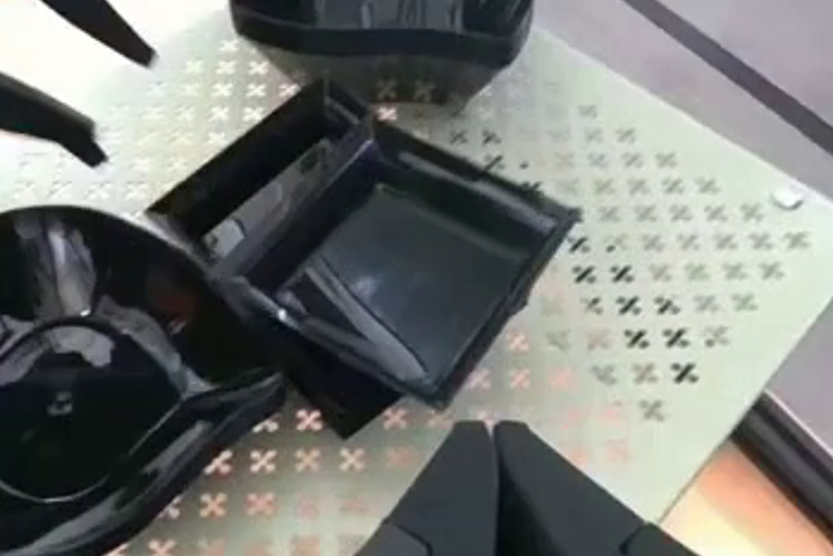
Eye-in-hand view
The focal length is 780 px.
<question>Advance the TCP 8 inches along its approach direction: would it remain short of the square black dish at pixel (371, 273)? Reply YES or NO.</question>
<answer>NO</answer>
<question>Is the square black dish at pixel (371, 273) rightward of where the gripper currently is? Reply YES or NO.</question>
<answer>NO</answer>
